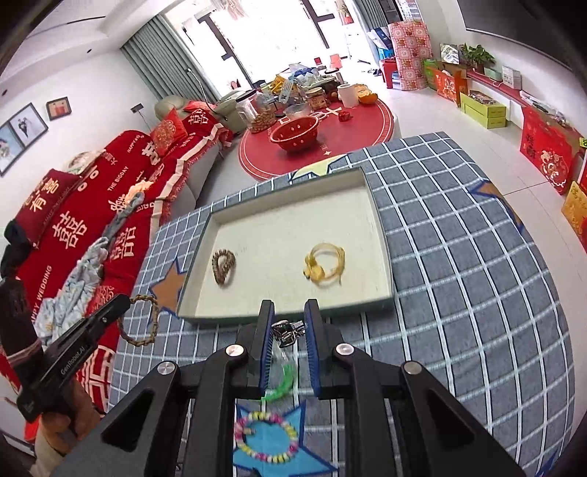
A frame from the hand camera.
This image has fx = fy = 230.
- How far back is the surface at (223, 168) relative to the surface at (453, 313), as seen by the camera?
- 185.1 centimetres farther.
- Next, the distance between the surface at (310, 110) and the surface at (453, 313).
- Straight line: 102.2 centimetres.
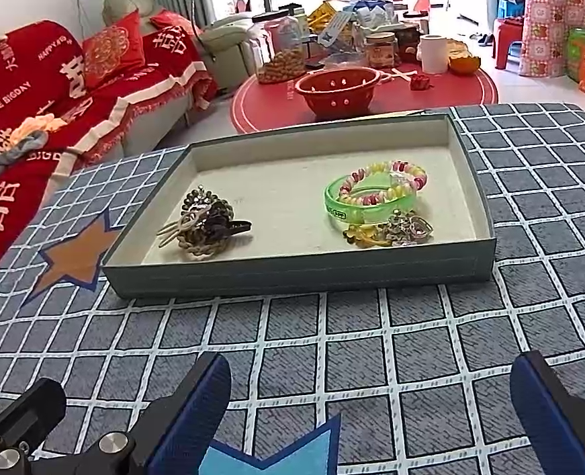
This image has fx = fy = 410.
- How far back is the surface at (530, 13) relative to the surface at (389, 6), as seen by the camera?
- 64.5 centimetres farther.
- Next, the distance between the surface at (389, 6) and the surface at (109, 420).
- Straight line: 146.9 centimetres.
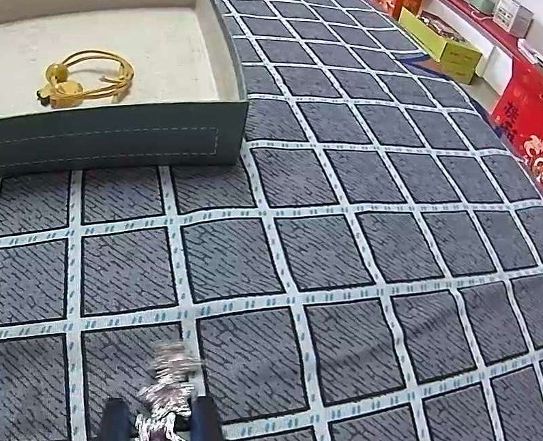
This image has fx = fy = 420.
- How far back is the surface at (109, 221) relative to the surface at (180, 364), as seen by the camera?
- 3.1 centimetres farther.
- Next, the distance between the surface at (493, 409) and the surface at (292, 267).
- Straight line: 10.5 centimetres.
